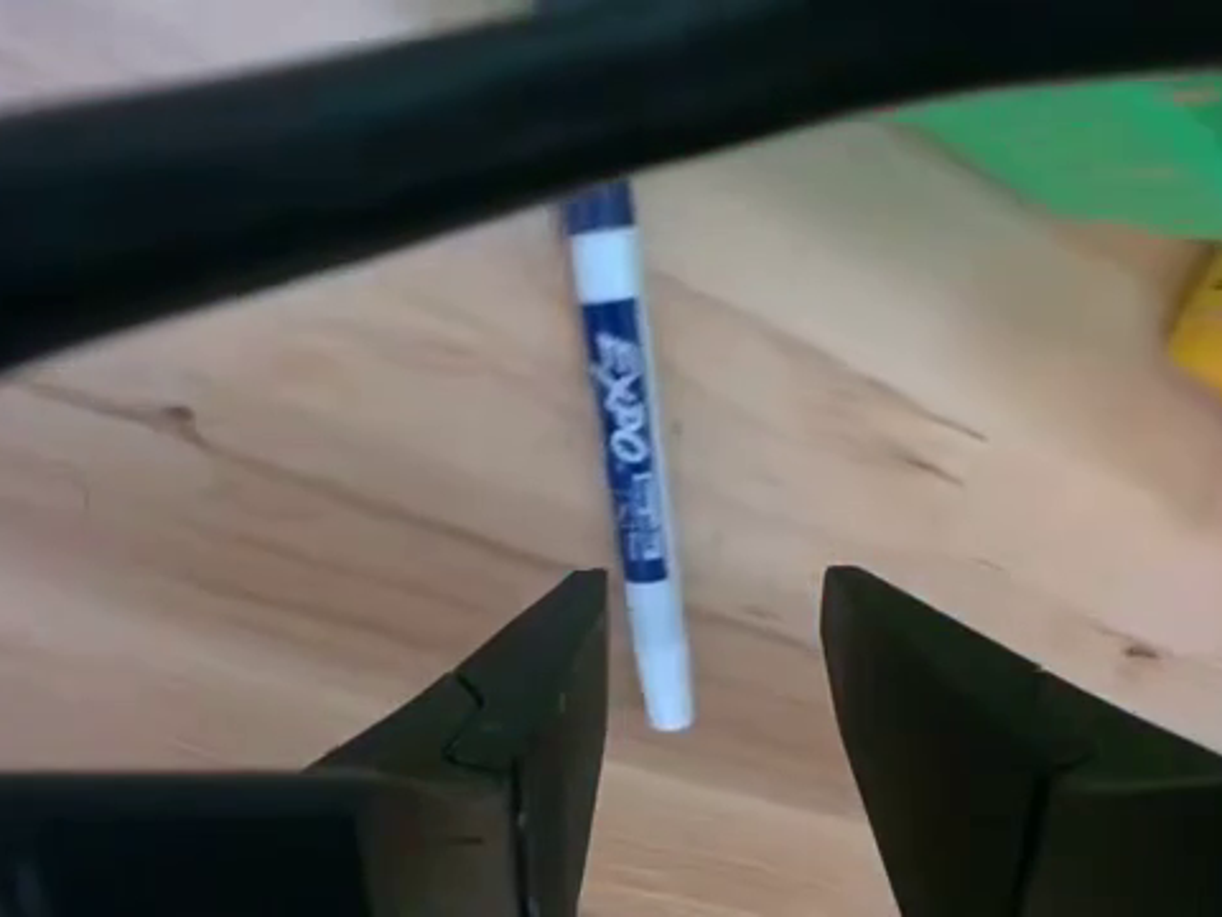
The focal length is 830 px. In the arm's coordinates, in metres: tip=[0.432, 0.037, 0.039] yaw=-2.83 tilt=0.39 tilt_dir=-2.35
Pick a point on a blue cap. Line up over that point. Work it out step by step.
Blue cap: at (599, 210)
Spot straight below the gripper: (630, 538)
Offset right in the image ≈ -0.005 m
Offset up in the image ≈ 0.055 m
Image right, in the arm's axes = (cos(yaw), sin(yaw)) = (cos(-2.83), sin(-2.83)) = (-0.952, -0.307)
Image up, in the arm's axes = (-sin(yaw), cos(yaw)) = (0.307, -0.952)
Move = offset right × image right + offset up × image up = -0.005 × (-0.952, -0.307) + 0.055 × (0.307, -0.952) = (0.022, -0.051) m
Target = tip + move = (0.432, 0.037) + (0.022, -0.051) = (0.454, -0.014) m
Distance to move = √(0.022² + (-0.051)²) = 0.056 m
Already lined up (within 0.02 m)? 0.056 ≥ 0.02, so no
